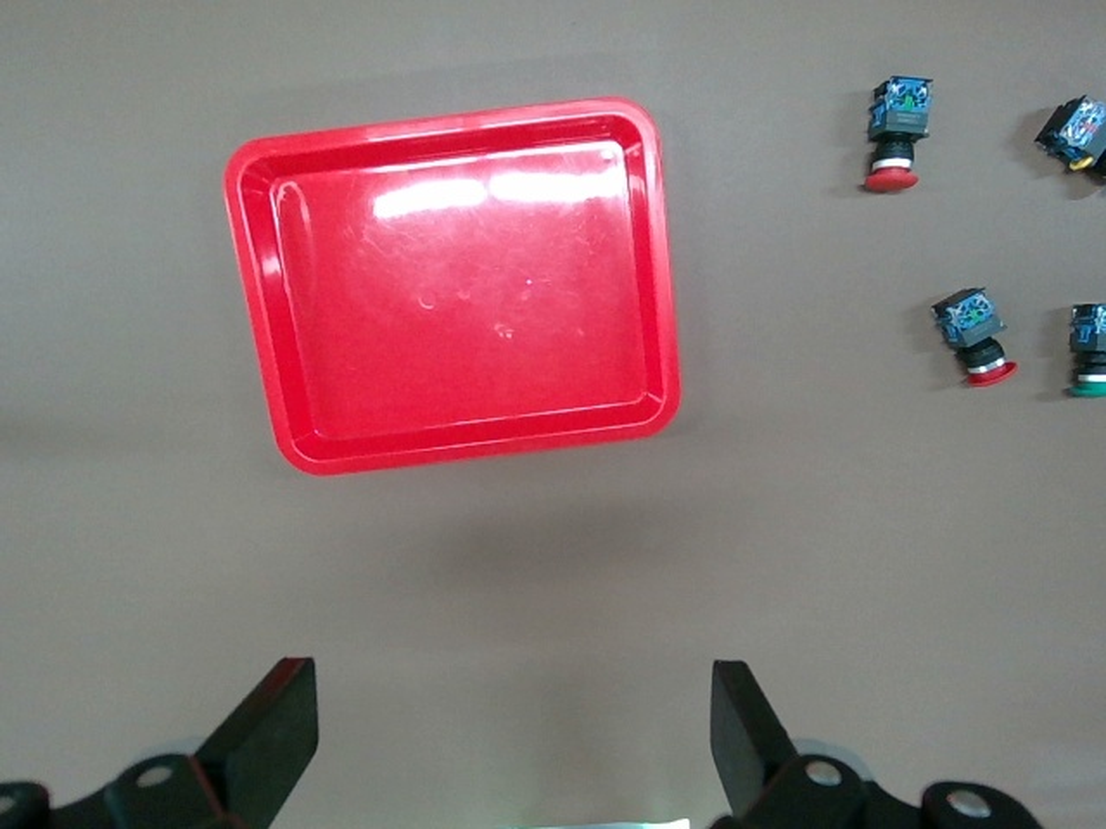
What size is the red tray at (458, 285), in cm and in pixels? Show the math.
Real size ≈ 33.1 cm
Edge pixels: (248, 312), (669, 262)
Apparent size = sqrt((669 - 248)^2 + (312 - 262)^2) = 424 px
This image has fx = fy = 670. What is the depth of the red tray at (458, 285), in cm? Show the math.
Depth = focal length * real size / apparent size = 670 * 33.1 / 424 = 52.3 cm
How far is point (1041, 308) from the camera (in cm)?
56.7
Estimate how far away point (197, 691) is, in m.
0.615
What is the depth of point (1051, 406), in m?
0.585
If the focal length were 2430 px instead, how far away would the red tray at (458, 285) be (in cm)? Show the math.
Depth = focal length * real size / apparent size = 2430 * 33.1 / 424 = 189.7 cm
